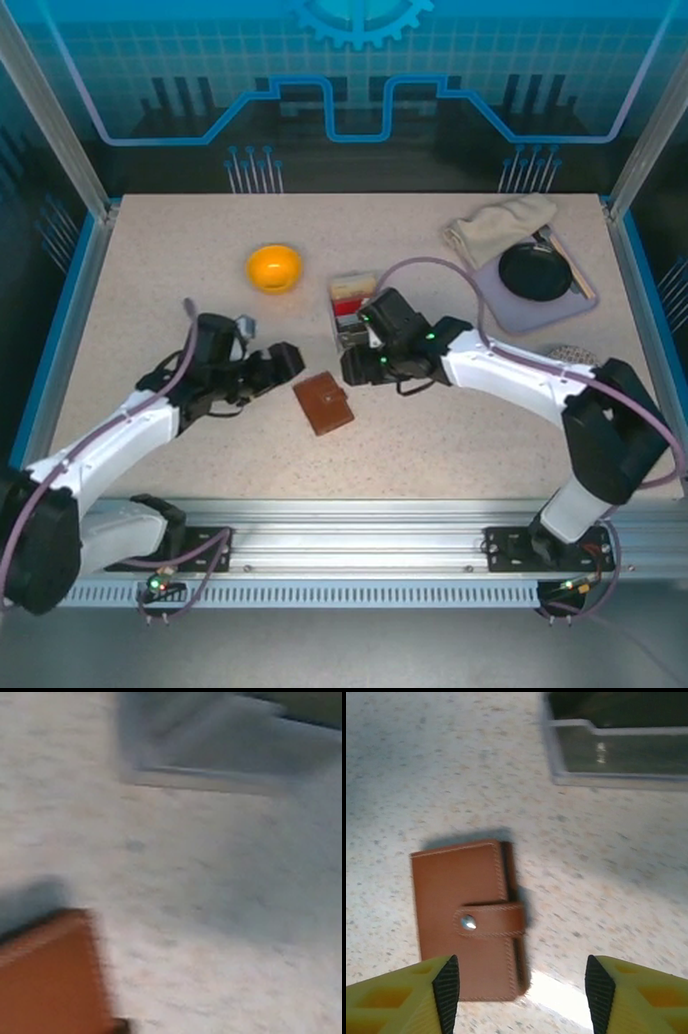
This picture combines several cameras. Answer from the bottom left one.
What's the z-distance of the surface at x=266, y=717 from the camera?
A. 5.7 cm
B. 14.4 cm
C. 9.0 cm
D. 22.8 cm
D
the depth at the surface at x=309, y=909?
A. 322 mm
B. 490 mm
A
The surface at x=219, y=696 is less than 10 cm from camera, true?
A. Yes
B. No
B
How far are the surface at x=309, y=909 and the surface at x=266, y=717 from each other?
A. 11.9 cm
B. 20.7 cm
A
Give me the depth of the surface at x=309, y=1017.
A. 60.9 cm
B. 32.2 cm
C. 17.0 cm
B
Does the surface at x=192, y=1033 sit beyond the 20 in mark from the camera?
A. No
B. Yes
A
